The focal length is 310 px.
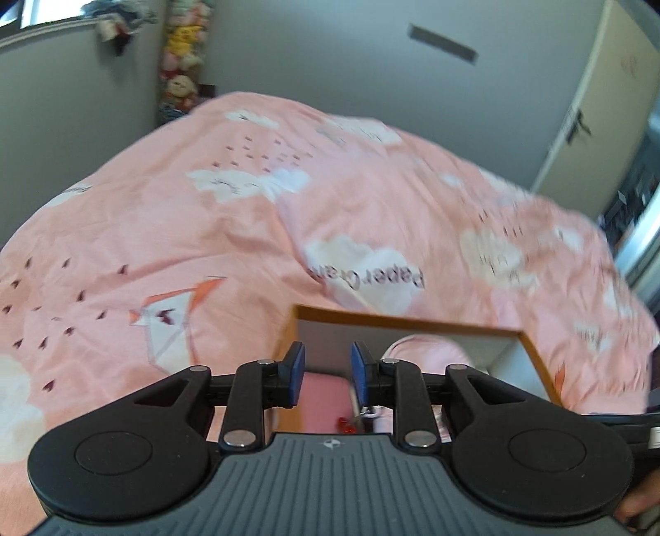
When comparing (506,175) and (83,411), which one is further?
(506,175)

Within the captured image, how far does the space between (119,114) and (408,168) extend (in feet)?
5.186

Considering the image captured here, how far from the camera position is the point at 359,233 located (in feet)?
1.431

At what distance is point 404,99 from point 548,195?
1188 millimetres

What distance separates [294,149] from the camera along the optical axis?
2.220 feet

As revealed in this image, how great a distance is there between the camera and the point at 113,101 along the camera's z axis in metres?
1.089

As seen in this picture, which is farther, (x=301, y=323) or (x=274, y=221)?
(x=274, y=221)

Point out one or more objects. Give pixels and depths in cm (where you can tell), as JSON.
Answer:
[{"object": "pink book", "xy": [324, 398]}, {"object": "pouch", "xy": [425, 351]}, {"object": "door", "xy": [598, 116]}, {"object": "pink bedspread", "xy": [248, 231], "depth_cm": 40.4}, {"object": "orange-rimmed cardboard box", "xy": [404, 323], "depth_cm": 27.9}]

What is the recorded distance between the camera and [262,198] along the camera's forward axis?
467 millimetres

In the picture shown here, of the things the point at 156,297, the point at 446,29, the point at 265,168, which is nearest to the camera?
the point at 156,297

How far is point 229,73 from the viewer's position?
4.963 ft

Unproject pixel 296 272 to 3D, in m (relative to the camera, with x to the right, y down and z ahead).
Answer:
(-0.046, -0.004, 0.401)

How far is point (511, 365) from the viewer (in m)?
0.338

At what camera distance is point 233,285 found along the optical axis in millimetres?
322

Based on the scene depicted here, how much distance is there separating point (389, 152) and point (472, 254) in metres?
0.445

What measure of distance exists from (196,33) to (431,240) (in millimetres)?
1803

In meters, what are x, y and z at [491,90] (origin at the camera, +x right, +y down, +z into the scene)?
(0.977, -1.133, 1.437)

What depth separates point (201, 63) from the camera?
142.0 cm
